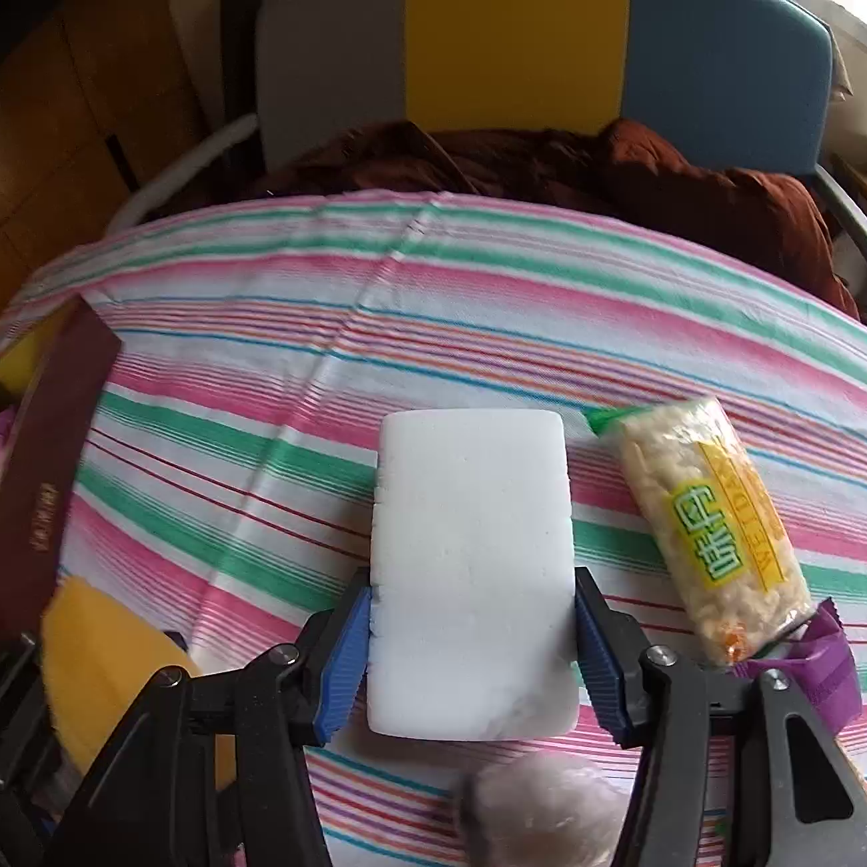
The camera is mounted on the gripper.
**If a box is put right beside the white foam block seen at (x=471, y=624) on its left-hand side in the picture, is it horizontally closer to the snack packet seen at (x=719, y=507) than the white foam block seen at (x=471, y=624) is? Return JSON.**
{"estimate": "no"}

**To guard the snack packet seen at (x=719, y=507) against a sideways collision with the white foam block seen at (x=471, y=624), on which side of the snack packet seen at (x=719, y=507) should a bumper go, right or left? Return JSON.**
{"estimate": "left"}

